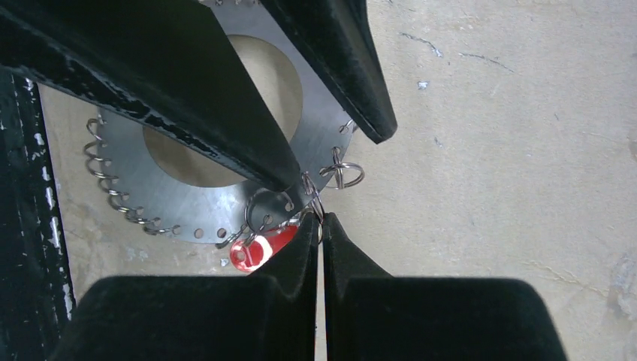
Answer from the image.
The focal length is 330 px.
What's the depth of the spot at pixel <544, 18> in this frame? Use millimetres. 197 millimetres
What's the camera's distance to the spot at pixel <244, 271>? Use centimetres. 20.6 centimetres
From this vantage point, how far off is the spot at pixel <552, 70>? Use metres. 0.200 metres
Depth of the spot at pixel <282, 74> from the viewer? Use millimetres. 196 millimetres
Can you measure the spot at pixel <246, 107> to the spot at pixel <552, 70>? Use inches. 8.0 inches
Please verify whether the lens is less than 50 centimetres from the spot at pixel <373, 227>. Yep
